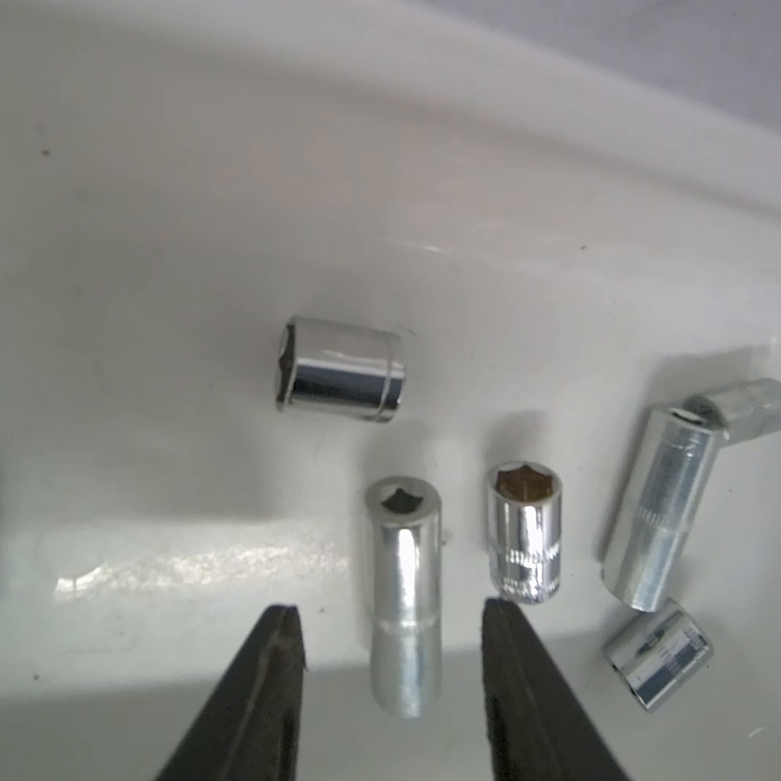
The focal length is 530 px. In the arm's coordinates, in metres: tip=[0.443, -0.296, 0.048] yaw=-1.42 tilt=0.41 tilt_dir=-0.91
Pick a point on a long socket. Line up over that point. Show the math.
Long socket: at (404, 567)
Going straight down, the gripper lands at: (336, 546)
Error right in the picture ≈ 0.014 m
Error up in the picture ≈ -0.004 m
Picture right, in the arm's axes = (cos(yaw), sin(yaw)) = (cos(-1.42), sin(-1.42)) = (0.150, -0.989)
Picture up, in the arm's axes = (-sin(yaw), cos(yaw)) = (0.989, 0.150)
Move = error right × picture right + error up × picture up = 0.014 × (0.150, -0.989) + (-0.004) × (0.989, 0.150) = (-0.002, -0.014) m
Goal = tip + move = (0.443, -0.296) + (-0.002, -0.014) = (0.441, -0.310) m
Length of the move = √((-0.002)² + (-0.014)²) = 0.014 m
Lined up before moving (within 0.02 m)? 0.014 < 0.02, so yes
